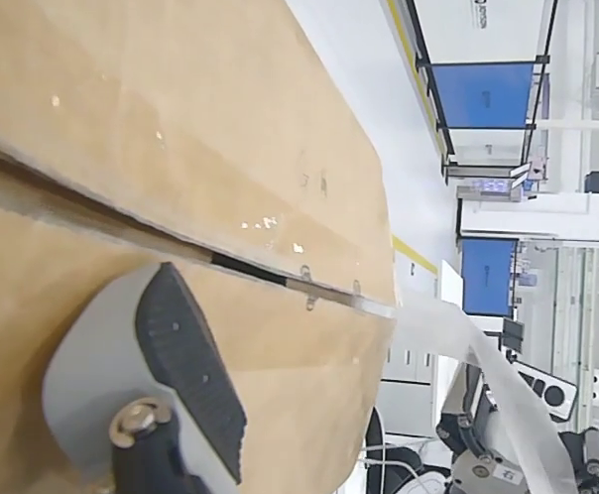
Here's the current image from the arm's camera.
What depth does the camera see pixel [555, 213] at (m)?
=> Around 5.429 meters
What depth does the camera see pixel [191, 343] at (m)?
=> Around 0.104 meters
What depth does the camera see pixel [483, 149] at (m)?
=> Around 5.330 meters
